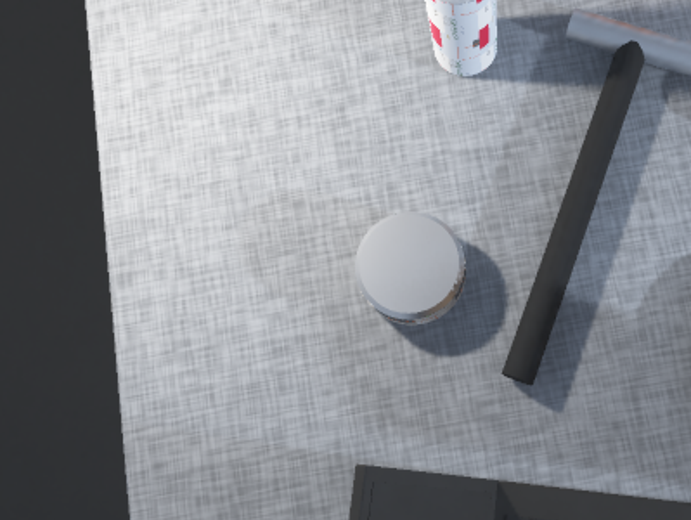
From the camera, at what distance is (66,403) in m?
1.51

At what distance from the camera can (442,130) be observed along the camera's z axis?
2.562ft

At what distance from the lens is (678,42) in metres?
0.74

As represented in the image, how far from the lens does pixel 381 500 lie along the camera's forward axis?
0.56 meters

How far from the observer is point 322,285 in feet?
2.52

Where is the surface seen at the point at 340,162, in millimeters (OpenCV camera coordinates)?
(-4, -82, 790)

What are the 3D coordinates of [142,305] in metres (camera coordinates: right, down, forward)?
(-0.164, 0.037, 0.790)

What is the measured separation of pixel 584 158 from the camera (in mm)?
731

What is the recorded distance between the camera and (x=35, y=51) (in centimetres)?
166.5

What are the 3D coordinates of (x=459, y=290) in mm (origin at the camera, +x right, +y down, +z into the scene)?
(88, 23, 727)

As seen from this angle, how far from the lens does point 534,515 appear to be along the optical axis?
0.69m

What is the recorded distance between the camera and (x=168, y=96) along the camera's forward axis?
2.722 feet
